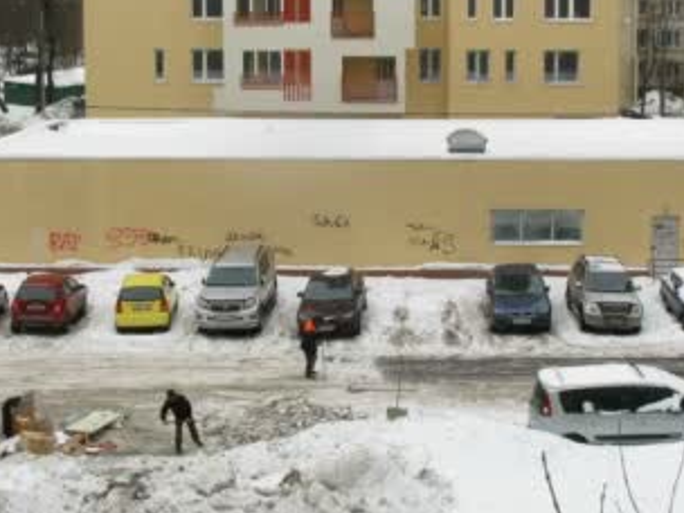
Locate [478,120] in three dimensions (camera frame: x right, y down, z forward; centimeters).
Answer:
(445, -446, 4852)

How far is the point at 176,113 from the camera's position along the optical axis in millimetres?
52283

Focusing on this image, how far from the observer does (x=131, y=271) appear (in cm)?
3637

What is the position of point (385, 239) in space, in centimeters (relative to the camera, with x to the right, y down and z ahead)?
(108, -42, 3672)

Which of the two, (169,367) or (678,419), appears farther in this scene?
(169,367)

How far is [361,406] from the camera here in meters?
27.0

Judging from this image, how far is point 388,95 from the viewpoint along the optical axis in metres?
51.2

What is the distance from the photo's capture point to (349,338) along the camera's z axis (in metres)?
32.2

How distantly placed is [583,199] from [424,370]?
842 cm

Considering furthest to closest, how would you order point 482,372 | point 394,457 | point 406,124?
point 406,124 → point 482,372 → point 394,457

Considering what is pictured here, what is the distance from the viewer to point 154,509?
753 inches

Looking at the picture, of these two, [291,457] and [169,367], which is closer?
[291,457]

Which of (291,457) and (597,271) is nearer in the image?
(291,457)

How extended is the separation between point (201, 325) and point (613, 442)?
39.8ft

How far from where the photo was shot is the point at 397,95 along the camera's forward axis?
51.2 meters

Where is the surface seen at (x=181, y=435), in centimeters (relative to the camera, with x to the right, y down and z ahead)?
(-261, 290, 2412)

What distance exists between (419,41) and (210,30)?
749 cm

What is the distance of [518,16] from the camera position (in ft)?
166

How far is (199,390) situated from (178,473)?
807 cm

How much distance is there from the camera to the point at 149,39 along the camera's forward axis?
52.1 m

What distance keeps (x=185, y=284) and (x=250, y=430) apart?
423 inches

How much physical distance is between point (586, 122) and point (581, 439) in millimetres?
24581

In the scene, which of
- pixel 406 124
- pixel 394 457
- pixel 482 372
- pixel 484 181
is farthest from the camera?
pixel 406 124
